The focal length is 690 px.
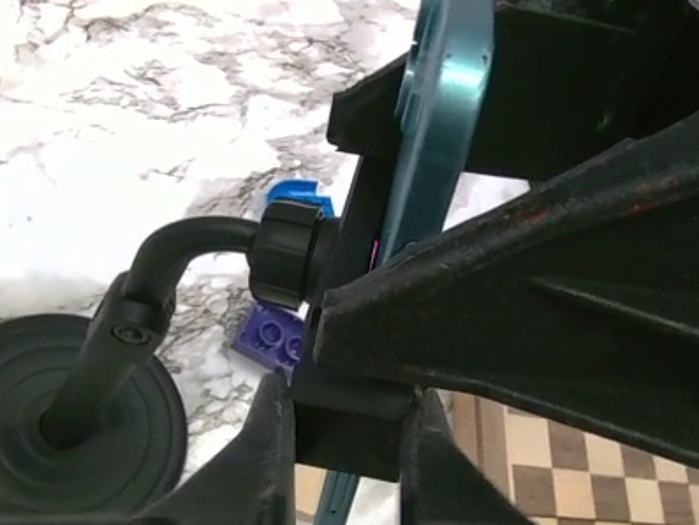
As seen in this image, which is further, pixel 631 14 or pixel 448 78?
pixel 631 14

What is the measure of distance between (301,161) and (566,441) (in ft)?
0.785

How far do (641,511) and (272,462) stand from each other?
1.304 ft

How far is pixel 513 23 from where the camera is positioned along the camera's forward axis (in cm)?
16.1

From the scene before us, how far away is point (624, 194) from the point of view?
0.092m

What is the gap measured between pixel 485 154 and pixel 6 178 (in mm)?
266

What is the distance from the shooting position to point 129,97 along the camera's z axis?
0.403 meters

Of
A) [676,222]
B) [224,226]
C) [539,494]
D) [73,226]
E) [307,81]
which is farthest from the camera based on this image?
[307,81]

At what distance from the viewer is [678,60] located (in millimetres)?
162

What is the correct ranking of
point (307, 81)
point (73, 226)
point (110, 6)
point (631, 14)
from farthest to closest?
1. point (307, 81)
2. point (110, 6)
3. point (73, 226)
4. point (631, 14)

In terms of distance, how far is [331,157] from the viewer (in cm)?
45.3

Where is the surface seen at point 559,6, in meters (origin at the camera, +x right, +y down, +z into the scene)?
(0.048, -0.058, 0.159)

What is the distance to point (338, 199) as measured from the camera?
0.441m

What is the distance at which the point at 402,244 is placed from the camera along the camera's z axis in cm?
11.9

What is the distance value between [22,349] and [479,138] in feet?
0.747

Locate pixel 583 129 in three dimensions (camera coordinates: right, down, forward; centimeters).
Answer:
(6.0, -3.4, 17.6)

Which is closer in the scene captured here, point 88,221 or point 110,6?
point 88,221

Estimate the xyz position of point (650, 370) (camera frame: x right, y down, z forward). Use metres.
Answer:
(0.051, 0.018, 0.112)

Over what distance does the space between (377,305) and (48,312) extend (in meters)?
0.269

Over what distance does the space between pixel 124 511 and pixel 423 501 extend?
0.822 ft

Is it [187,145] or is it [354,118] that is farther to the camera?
[187,145]

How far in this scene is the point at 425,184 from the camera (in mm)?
109

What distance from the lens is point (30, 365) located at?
0.302 meters
